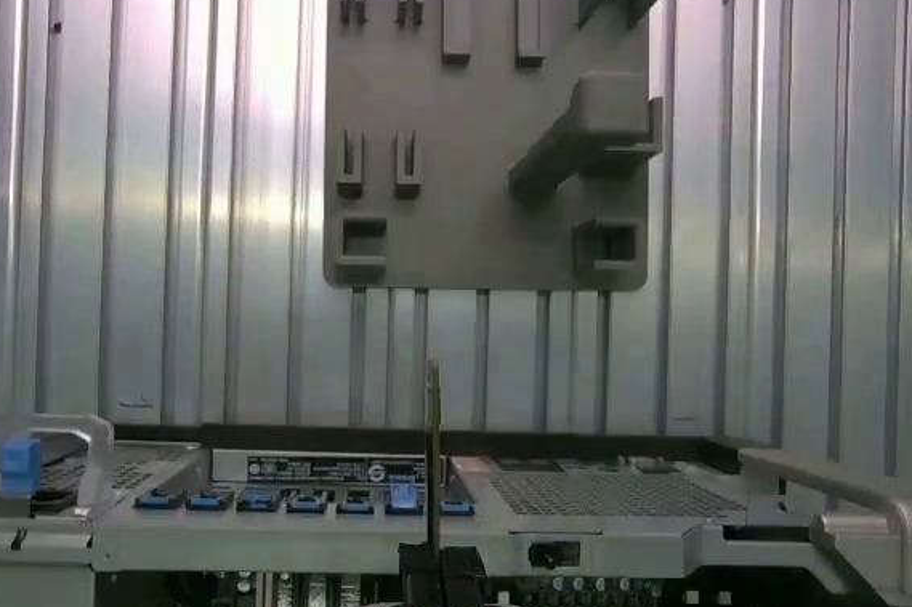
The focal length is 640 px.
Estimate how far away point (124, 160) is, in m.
0.401
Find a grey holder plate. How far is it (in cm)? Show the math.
Position in the image: (480, 61)
Edge pixels: (326, 114), (661, 114)
Apparent span = 661 − 326 = 335 px
Real span ≈ 20.1 cm
Depth = focal length × real span / apparent span = 640 × 20.1 / 335 = 38.4 cm
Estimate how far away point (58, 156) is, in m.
0.399
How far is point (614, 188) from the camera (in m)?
0.405
